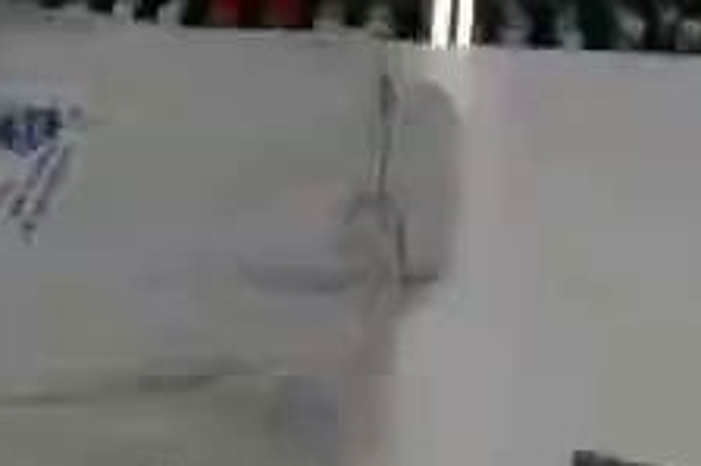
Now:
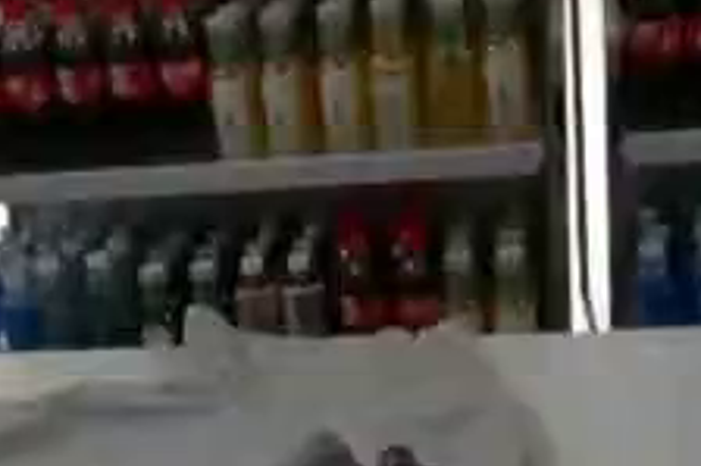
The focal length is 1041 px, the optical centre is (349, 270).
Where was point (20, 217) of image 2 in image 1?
out of view
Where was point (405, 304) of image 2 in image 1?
hidden
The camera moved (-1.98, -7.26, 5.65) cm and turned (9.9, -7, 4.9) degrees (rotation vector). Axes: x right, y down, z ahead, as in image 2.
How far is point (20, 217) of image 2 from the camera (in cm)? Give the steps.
Match in image 1: out of view, so can't triangulate
Estimated depth ≈ 176.0 cm
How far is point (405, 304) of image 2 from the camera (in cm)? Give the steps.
Match in image 1: hidden, so can't triangulate
Estimated depth ≈ 141.6 cm
